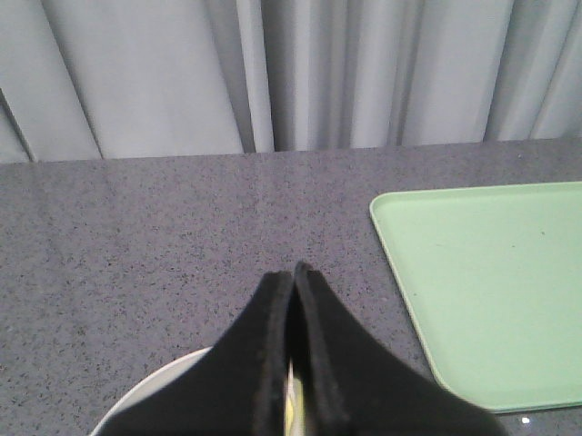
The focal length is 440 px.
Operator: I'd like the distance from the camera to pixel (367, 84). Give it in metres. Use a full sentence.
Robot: The range from the camera to pixel (367, 84) is 0.603 metres.
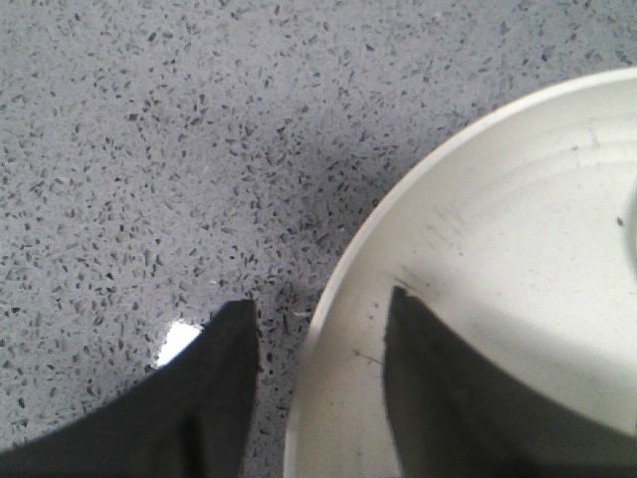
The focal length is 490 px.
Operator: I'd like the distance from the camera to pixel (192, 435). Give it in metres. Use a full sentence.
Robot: The range from the camera to pixel (192, 435) is 0.073 metres.
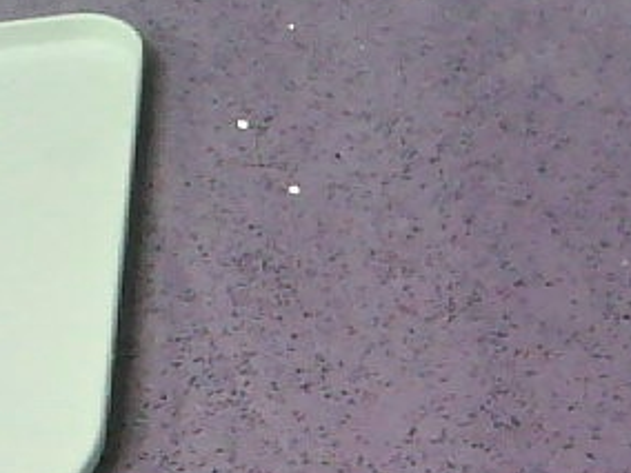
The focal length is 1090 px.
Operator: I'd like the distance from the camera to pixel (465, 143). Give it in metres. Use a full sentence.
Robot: The range from the camera to pixel (465, 143) is 0.431 metres.
